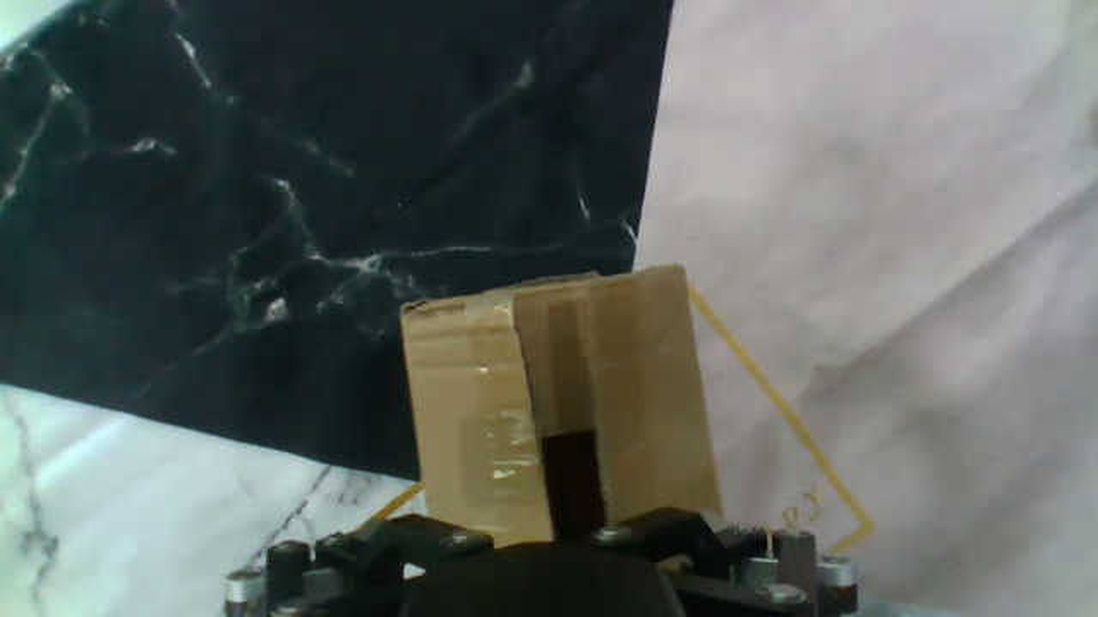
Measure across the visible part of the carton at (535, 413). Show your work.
Physical size ≈ 10.8 cm
Opposite edges: (418, 431), (701, 388)
Size in the image = √((701 - 418)² + (431 - 388)²) = 286 px
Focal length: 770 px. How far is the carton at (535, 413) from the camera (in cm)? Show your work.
Distance from the camera = focal length · physical size / size in the image = 770 · 10.8 / 286 = 29.1 cm
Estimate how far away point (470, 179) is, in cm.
43.3
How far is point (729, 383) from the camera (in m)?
0.435
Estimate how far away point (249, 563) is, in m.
0.435
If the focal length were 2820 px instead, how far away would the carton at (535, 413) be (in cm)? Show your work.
Distance from the camera = focal length · physical size / size in the image = 2820 · 10.8 / 286 = 106.5 cm
